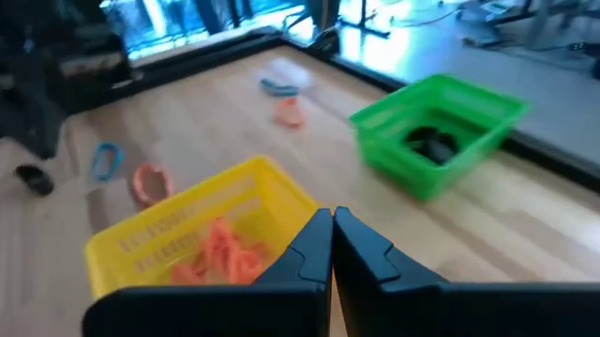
### Which of the two, the surface at [321, 60] or the surface at [85, 144], is further from the camera? Return JSON.
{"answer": "surface at [321, 60]"}

### Which of the two, the surface at [515, 49] or the surface at [64, 196], is further from the camera? Return JSON.
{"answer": "surface at [515, 49]"}

### Which of the two, the surface at [563, 28] or the surface at [28, 249], is further from the camera? Return JSON.
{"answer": "surface at [563, 28]"}

### How far off is the surface at [277, 209] from the surface at [321, 60] in mm? Roughly is fine. Return JSON.
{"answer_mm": 375}

